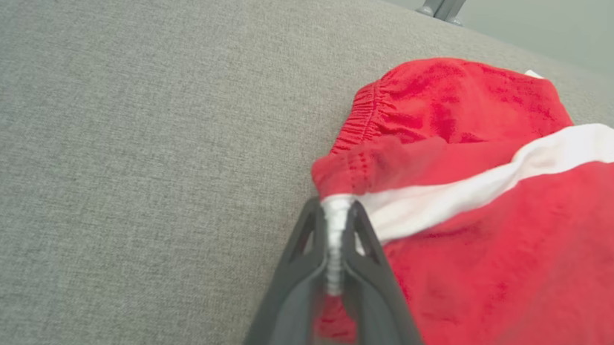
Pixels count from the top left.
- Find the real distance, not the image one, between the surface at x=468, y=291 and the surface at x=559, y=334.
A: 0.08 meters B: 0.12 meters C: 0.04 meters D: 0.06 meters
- D
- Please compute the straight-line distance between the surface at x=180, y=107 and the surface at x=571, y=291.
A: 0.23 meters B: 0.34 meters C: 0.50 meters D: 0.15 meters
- A
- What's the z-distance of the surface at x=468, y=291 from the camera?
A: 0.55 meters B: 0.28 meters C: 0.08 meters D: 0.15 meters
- D
